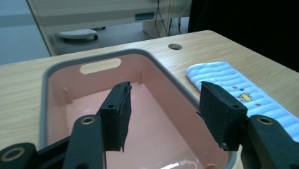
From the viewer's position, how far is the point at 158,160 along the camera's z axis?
0.756 feet

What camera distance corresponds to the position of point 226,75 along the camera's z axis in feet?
1.272

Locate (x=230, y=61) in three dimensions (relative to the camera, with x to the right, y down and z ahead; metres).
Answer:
(0.258, -0.073, 0.478)

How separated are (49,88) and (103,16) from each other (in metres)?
1.252

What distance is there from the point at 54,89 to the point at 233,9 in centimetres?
140.9

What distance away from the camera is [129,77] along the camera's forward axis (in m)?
0.353

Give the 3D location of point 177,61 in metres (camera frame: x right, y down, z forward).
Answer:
(0.086, -0.070, 0.463)

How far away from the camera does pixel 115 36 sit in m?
1.900

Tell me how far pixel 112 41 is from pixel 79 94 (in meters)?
1.591

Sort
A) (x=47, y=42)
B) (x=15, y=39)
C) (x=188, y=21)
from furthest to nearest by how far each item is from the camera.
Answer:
(x=188, y=21) > (x=47, y=42) > (x=15, y=39)

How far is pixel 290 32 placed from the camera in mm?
896

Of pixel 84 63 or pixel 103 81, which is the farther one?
pixel 103 81

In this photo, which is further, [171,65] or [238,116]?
[171,65]

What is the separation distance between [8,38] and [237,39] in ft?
5.648

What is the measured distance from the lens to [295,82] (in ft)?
1.324

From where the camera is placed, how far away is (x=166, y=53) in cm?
49.6

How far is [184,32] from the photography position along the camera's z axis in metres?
1.921
